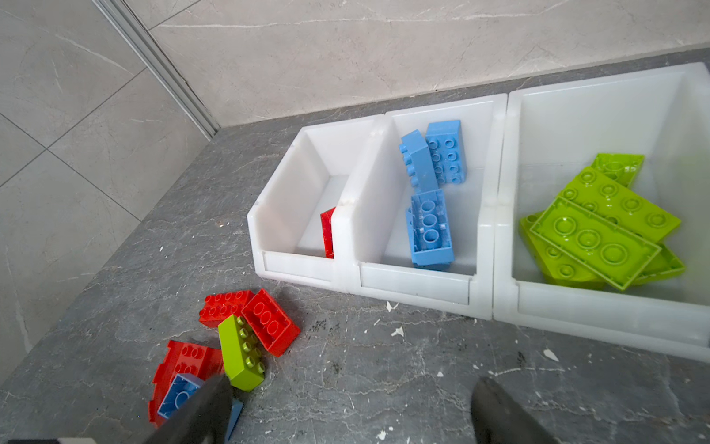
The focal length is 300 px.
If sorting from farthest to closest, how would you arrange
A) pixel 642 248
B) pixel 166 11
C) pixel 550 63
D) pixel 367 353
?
pixel 166 11
pixel 550 63
pixel 367 353
pixel 642 248

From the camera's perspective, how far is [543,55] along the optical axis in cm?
40.2

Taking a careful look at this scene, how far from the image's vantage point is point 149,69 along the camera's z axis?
2.256 feet

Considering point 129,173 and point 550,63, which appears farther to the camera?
point 129,173

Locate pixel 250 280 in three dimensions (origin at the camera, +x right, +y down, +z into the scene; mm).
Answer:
(-132, 69, 374)

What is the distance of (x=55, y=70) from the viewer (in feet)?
1.81

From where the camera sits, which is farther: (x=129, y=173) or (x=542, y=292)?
(x=129, y=173)

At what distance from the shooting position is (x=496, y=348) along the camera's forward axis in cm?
22.5

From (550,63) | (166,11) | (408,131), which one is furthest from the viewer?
(166,11)

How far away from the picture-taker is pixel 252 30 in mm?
548

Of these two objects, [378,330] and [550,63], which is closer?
[378,330]

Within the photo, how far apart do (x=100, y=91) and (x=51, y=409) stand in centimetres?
55.5

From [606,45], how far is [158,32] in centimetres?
81.2

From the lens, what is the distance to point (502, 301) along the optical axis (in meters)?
0.20

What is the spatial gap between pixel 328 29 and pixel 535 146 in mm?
380

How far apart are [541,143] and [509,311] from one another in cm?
16.5

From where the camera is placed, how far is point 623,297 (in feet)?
0.57

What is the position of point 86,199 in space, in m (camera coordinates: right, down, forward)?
(-0.551, -0.045, 0.602)

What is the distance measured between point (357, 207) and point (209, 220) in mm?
349

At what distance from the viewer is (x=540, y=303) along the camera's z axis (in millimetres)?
194

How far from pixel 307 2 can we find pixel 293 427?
0.54 m

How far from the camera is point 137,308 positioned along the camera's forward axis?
43.7 cm

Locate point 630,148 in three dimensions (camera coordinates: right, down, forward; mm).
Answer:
(237, -60, 258)
